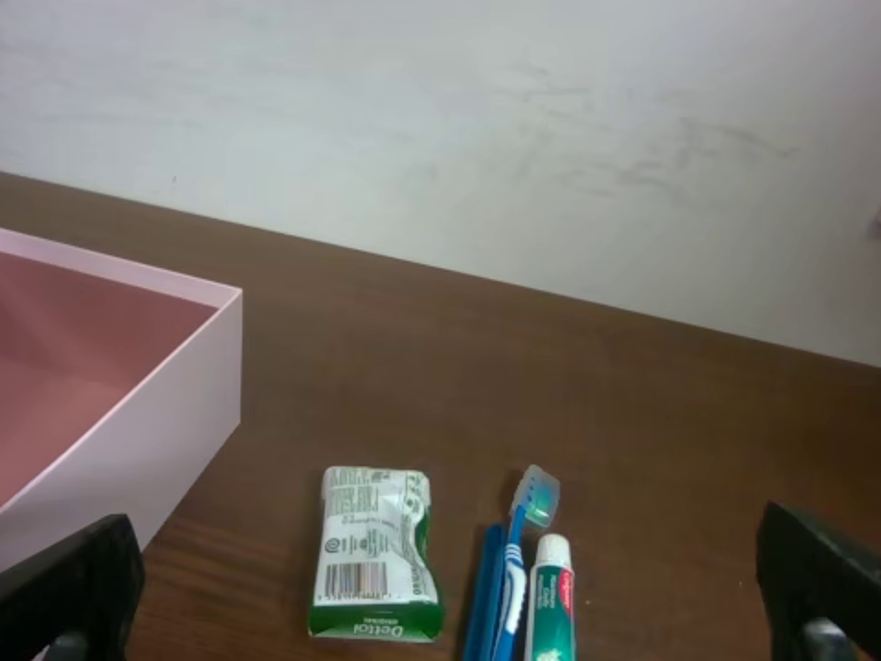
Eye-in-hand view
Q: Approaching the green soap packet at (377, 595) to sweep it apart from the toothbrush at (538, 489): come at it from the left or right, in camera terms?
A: right
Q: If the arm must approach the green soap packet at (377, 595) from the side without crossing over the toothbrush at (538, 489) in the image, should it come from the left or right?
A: left
